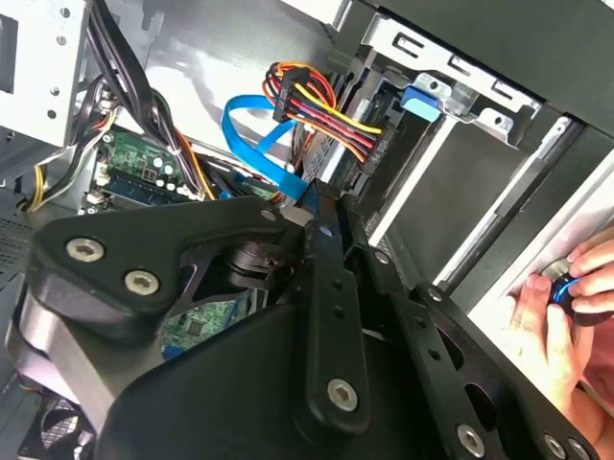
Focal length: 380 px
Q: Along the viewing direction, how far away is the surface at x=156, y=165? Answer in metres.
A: 0.316 metres.
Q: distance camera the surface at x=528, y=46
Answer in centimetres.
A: 14.3 centimetres.
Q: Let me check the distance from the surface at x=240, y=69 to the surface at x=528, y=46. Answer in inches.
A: 8.6 inches.
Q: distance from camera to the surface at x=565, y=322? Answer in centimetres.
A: 38.5 centimetres.
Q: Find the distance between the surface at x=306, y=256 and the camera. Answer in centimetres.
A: 10.5 centimetres.
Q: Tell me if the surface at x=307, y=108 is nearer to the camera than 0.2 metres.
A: Yes.
